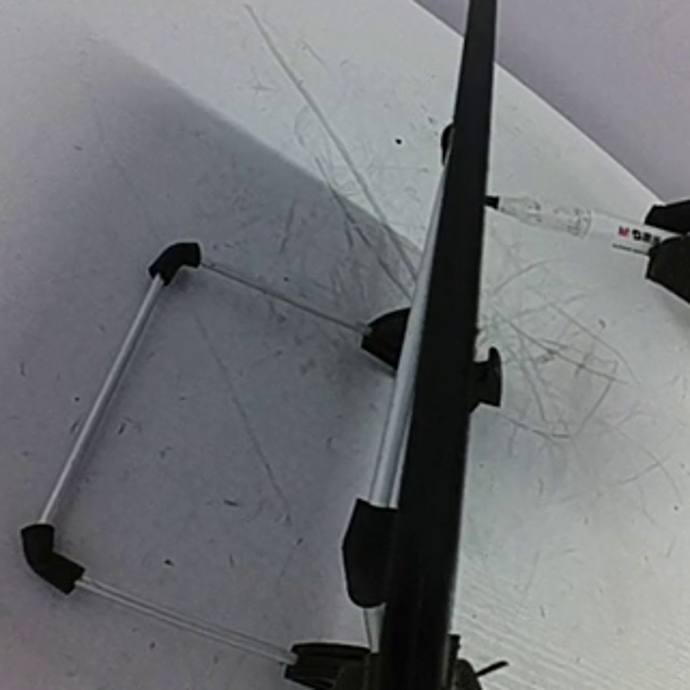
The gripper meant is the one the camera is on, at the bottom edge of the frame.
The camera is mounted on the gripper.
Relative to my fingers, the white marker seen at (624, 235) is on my right.
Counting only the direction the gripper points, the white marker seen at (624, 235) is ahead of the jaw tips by 150 millimeters.
